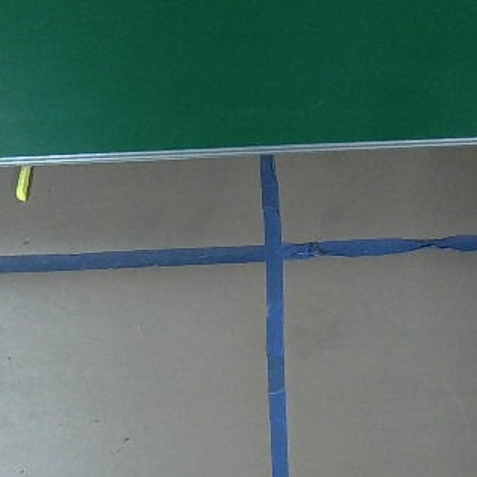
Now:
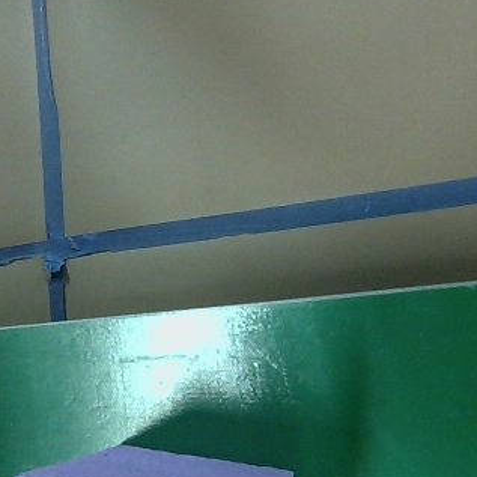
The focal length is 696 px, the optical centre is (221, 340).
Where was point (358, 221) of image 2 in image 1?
out of view
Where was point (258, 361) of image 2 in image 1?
out of view
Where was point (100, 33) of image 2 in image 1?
out of view
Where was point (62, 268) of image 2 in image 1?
out of view
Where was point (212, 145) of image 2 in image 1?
out of view
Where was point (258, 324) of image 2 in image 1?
out of view
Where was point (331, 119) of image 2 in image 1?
out of view
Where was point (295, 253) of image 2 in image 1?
out of view
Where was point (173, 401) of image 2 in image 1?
out of view
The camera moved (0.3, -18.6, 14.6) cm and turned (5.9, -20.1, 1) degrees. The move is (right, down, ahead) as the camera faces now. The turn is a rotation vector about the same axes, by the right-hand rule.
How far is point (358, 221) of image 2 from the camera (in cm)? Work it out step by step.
Same point in image 1: out of view, so can't triangulate
Depth ≈ 28.1 cm
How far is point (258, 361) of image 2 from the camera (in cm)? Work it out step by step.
Same point in image 1: out of view, so can't triangulate
Depth ≈ 22.3 cm
